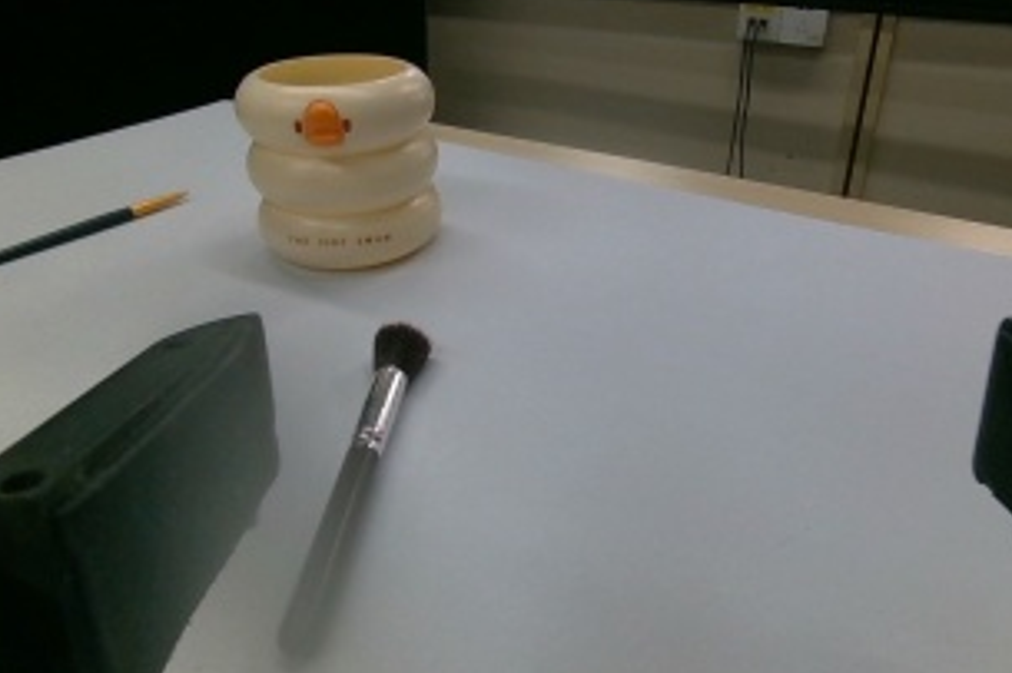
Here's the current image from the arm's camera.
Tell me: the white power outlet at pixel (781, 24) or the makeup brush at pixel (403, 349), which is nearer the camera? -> The makeup brush
